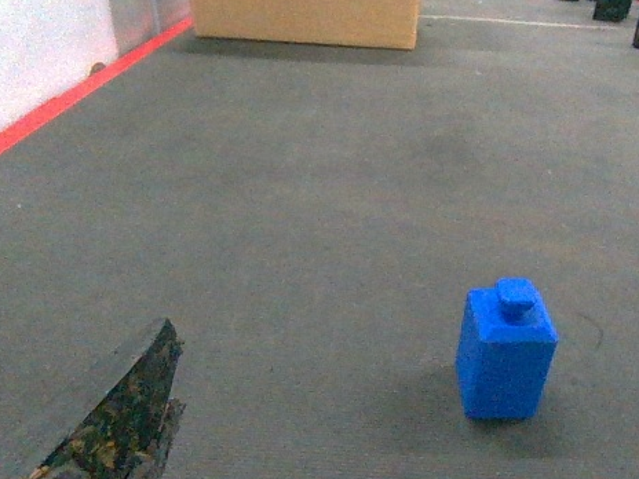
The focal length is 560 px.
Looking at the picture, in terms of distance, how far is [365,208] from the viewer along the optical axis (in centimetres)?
57.0

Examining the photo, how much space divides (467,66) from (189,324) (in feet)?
2.60

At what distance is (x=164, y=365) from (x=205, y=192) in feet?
1.72

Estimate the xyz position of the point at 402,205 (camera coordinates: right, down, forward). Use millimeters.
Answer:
(87, -35, 575)

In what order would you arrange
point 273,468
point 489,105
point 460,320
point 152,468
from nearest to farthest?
point 152,468 → point 273,468 → point 460,320 → point 489,105

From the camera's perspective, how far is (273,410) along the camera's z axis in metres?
0.36

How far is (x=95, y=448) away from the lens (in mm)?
77

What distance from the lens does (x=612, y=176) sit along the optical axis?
630mm

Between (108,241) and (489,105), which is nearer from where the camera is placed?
(108,241)

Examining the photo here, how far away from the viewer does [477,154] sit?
68.1 centimetres

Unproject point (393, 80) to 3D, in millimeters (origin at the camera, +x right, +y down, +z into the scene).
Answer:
(125, -271, 932)

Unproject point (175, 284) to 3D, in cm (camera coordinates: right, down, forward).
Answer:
(-11.7, 3.7, 47.0)

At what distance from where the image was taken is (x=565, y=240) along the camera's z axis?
1.689ft

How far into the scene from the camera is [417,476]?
317 mm

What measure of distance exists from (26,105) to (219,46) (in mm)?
413

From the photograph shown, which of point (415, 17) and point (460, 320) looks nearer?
point (460, 320)

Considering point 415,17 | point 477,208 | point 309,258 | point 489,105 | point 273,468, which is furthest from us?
point 415,17

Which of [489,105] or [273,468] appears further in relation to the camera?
[489,105]

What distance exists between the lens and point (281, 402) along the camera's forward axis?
14.34 inches

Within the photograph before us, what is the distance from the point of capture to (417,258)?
0.49m

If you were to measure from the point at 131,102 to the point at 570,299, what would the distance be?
26.76 inches

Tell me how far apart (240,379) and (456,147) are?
446 millimetres

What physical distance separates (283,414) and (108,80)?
2.476ft
